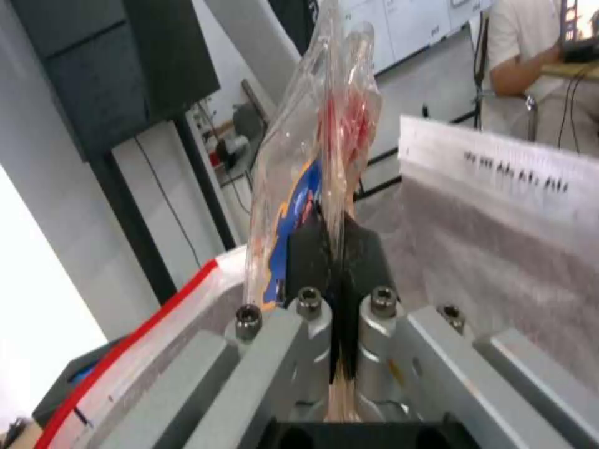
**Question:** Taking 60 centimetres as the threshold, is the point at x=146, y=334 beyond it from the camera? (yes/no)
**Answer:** no

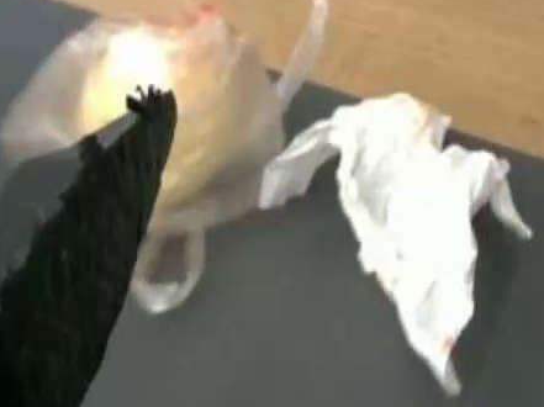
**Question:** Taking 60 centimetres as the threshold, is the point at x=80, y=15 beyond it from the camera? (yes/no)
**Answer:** no

